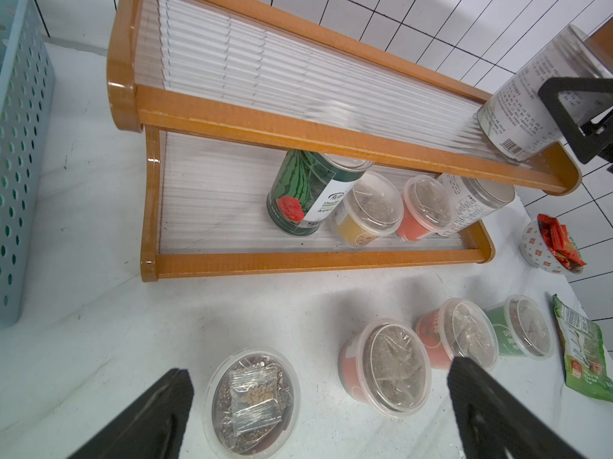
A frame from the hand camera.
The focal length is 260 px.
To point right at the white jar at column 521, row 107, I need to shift 0.231 metres to the right and 0.074 metres up.
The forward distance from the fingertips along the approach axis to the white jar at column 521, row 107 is 0.232 metres.
